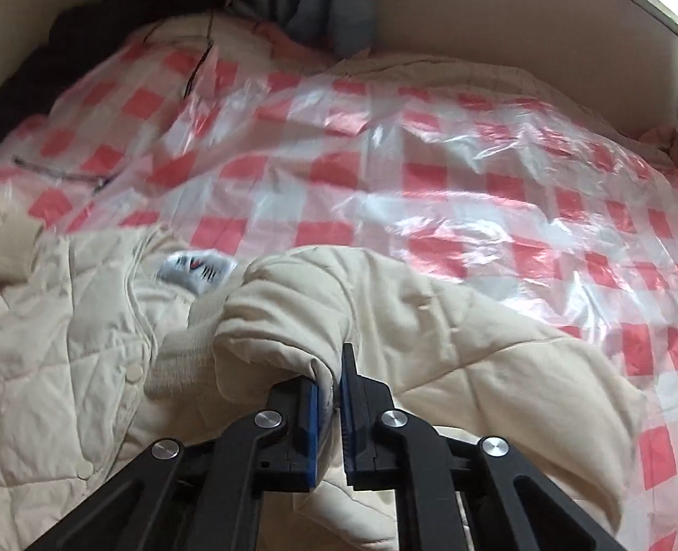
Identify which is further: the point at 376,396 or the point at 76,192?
the point at 76,192

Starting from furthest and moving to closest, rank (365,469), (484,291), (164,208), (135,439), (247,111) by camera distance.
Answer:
1. (247,111)
2. (164,208)
3. (484,291)
4. (135,439)
5. (365,469)

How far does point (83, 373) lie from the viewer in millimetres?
194

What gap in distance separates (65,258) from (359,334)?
1.002 ft

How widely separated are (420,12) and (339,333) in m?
0.761

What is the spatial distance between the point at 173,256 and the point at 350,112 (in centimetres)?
31.1

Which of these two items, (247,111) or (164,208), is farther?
(247,111)

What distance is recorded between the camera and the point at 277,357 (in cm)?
9.8

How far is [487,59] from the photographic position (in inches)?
23.26

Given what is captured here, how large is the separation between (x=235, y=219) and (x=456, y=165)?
10.75 inches

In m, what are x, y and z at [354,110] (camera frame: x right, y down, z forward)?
(0.024, -0.235, 0.432)

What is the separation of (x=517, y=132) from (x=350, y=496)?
0.490m

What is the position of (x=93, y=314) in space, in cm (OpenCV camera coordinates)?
(-21.0, 3.5, 22.7)

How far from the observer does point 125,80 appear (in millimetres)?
386

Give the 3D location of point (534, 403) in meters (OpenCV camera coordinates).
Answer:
(0.093, 0.060, 0.128)

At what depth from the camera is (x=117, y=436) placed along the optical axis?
0.564 ft

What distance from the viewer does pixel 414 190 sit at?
36.6 centimetres

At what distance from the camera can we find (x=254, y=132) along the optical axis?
39.7 cm

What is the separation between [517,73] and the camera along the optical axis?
52.8cm

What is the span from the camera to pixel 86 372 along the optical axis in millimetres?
196

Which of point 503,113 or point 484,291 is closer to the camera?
point 484,291

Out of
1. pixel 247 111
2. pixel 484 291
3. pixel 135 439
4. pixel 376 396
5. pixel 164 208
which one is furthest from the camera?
pixel 247 111

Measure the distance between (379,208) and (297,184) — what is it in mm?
97
